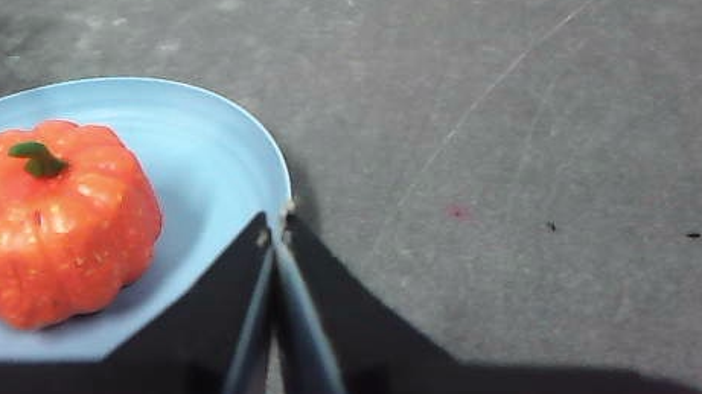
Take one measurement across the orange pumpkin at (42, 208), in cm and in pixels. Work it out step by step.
Actual span ≈ 7.5 cm
Endpoints: (18, 130), (75, 314)
Span in the image = sqrt((75 - 18)^2 + (314 - 130)^2) = 193 px
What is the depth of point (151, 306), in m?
0.26
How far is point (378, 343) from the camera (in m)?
0.08
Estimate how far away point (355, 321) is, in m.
0.09
